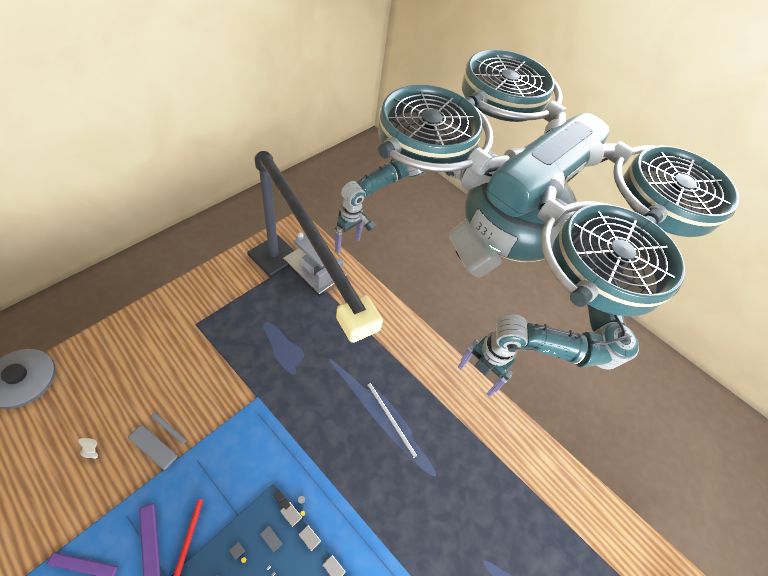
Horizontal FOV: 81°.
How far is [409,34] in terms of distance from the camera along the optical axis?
9.241ft

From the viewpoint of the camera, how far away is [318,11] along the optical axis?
244.3 centimetres

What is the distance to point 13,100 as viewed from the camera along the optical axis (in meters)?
1.710

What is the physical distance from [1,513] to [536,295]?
2.574 metres

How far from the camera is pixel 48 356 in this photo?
1.412m

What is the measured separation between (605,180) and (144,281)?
2.570 m

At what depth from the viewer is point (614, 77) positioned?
2.118m

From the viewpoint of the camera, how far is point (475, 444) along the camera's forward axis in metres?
1.445

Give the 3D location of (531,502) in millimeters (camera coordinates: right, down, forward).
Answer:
(451, 656, 1367)

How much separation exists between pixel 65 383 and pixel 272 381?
0.627 m

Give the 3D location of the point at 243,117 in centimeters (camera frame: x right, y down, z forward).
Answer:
(-80.1, -97.2, 254.6)

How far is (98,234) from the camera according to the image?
2363mm

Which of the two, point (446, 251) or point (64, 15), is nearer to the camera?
point (64, 15)

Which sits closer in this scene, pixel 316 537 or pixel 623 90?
pixel 316 537

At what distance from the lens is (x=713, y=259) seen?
224.0 centimetres

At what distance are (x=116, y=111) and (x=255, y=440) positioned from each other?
1.637m

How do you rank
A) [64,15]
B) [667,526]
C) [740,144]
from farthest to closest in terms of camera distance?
[667,526] > [740,144] > [64,15]

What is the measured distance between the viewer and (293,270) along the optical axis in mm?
1723

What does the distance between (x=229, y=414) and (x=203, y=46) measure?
5.677 feet

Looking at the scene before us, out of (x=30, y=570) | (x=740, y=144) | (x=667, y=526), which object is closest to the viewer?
(x=30, y=570)

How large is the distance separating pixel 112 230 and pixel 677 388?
324.2cm

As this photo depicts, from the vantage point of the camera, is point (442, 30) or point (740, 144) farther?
point (442, 30)

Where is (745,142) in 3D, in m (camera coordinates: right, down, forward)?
(1.533, -0.617, 1.894)
